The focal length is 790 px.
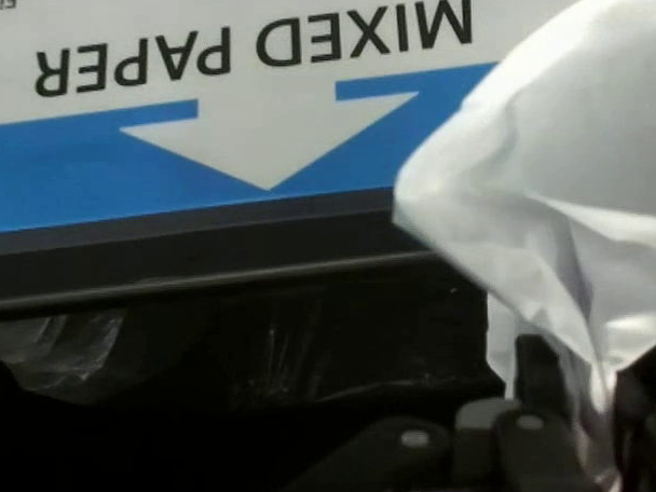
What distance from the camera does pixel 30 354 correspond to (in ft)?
1.31

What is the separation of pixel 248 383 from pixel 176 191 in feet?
1.22

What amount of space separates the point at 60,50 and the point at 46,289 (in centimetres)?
8.5

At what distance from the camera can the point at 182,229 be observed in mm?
255

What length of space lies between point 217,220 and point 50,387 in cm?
22.5

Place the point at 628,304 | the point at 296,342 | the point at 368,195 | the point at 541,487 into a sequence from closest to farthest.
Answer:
the point at 541,487, the point at 628,304, the point at 368,195, the point at 296,342

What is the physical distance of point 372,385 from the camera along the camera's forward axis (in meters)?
0.59

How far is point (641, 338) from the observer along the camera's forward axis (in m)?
0.14

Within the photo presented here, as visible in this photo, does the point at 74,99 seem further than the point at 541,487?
Yes

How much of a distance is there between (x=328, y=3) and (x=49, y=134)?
0.10 meters

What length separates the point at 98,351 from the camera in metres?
0.43

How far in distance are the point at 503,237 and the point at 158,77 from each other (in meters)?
0.16

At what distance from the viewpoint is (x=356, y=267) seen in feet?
0.79

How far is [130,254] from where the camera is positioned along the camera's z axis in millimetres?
256

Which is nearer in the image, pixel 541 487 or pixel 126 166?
pixel 541 487

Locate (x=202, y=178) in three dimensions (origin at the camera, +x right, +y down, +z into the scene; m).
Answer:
(-0.039, -0.021, 0.259)

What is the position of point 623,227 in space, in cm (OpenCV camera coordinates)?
(5.5, -0.4, 14.2)

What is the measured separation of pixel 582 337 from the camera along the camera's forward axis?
0.14 m

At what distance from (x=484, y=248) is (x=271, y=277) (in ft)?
0.36

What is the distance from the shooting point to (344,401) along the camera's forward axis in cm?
59.2

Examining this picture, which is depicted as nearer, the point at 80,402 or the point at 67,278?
the point at 67,278

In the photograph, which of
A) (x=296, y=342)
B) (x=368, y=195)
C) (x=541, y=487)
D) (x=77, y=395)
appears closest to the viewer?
(x=541, y=487)

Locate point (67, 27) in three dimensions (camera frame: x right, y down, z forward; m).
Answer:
(-0.088, -0.075, 0.288)
